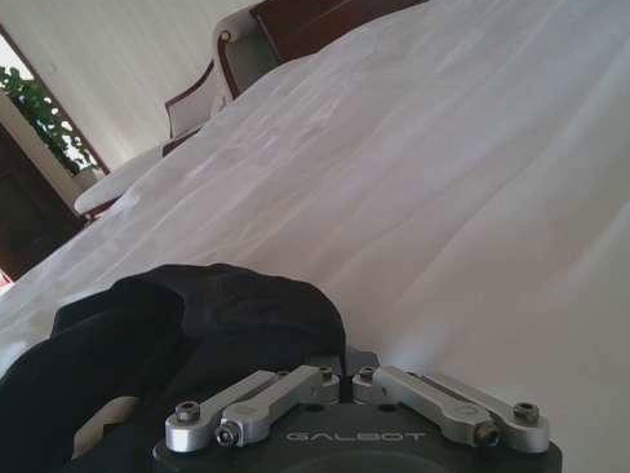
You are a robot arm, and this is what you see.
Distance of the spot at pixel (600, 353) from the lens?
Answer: 0.19 meters
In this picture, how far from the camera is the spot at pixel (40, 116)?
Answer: 4.40 meters
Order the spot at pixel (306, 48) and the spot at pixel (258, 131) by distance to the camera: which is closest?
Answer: the spot at pixel (258, 131)
